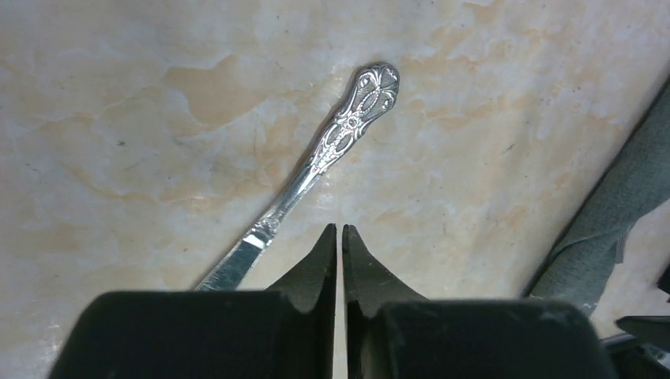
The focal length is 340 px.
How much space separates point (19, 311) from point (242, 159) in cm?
12.5

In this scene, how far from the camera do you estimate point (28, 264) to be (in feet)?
0.498

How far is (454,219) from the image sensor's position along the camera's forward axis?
9.49 inches

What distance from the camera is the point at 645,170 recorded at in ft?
0.856

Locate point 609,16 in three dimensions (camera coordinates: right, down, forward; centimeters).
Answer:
(17.5, -11.3, 21.9)

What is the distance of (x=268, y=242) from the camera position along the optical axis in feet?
0.633

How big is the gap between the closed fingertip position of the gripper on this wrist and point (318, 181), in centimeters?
4.8

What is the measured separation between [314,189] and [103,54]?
11.1 centimetres

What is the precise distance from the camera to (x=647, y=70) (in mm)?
254

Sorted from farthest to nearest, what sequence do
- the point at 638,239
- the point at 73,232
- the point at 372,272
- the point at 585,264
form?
the point at 638,239 > the point at 585,264 > the point at 73,232 > the point at 372,272

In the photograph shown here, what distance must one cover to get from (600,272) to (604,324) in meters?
0.153

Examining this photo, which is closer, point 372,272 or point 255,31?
point 372,272

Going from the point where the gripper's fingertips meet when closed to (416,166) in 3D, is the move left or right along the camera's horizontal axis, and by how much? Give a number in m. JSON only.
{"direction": "right", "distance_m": 0.047}

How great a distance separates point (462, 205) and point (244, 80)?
16.6cm

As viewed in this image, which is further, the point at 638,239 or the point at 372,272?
the point at 638,239

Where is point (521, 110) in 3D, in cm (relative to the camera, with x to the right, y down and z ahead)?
(11.9, -5.2, 22.3)

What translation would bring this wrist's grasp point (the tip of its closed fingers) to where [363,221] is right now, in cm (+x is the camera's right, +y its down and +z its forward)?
(1.4, 0.0, 6.2)

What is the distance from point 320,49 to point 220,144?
0.065 meters

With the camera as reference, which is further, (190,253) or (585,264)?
(585,264)

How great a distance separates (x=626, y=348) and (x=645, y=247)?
16.6 centimetres

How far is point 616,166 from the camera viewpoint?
275 millimetres

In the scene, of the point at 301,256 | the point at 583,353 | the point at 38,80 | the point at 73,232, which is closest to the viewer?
the point at 583,353

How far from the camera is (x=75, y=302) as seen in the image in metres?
0.166

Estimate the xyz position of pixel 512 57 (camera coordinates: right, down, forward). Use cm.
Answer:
(10.3, -8.0, 20.4)

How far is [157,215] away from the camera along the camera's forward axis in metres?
0.164

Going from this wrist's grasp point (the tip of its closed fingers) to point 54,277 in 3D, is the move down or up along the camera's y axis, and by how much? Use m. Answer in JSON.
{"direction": "down", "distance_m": 0.022}

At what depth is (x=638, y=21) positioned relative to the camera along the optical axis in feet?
0.756
